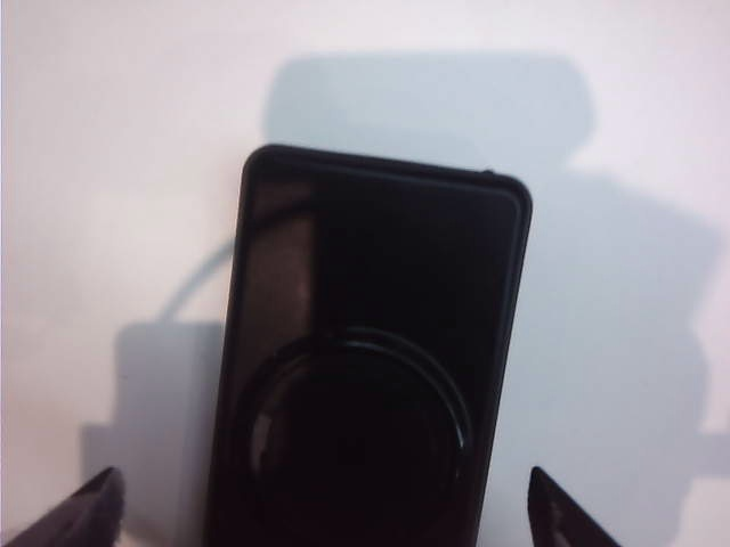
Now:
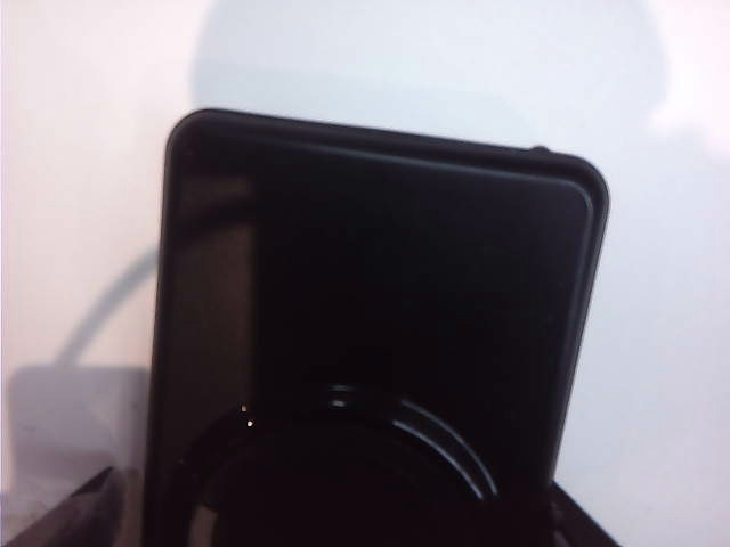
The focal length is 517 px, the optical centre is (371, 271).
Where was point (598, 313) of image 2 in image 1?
[534, 285]
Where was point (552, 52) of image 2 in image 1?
[498, 110]
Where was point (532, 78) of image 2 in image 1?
[485, 126]
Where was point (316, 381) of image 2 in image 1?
[344, 322]
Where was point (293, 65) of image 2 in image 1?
[328, 117]
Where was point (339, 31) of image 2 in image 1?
[358, 96]
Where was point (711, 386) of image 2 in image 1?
[615, 337]
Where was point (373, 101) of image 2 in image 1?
[381, 141]
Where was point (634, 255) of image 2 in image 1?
[558, 245]
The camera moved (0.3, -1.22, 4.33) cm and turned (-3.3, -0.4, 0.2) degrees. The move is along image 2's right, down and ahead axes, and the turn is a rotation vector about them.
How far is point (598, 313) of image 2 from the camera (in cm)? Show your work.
Match in image 1: (534, 285)
Lens distortion: small
With the camera's turn undone = (534, 285) rotated by (3.3, 0.4, -0.2) degrees = (538, 255)
Disparity in x = 538 − 598 = -60 px
Pixels from centre = 538 − 371 = 167 px
Depth = (focal length × move right − pixels from centre × move ahead) / disparity = (517 × 0.3 − 167 × 4.33) / (-60) = (155.1 − 723.11) / (-60) = -568.01 / (-60) = 9.5 cm
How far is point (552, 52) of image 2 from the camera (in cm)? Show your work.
Match in image 1: (498, 110)
Lens distortion: small
With the camera's turn undone = (498, 110) rotated by (3.3, 0.4, -0.2) degrees = (504, 76)
Disparity in x = 504 − 552 = -48 px
Pixels from centre = 504 − 371 = 133 px
Depth = (focal length × move right − pixels from centre × move ahead) / disparity = (517 × 0.3 − 133 × 4.33) / (-48) = (155.1 − 575.89) / (-48) = -420.79 / (-48) = 8.8 cm
